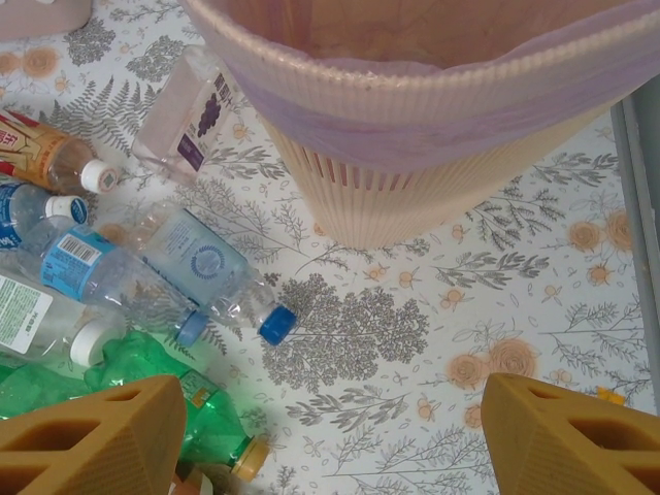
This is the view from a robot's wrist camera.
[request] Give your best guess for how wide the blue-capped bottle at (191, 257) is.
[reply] Maybe 54 millimeters.
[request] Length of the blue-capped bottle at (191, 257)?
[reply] 167 millimeters, roughly.
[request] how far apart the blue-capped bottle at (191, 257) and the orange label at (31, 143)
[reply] 189 millimeters or so.
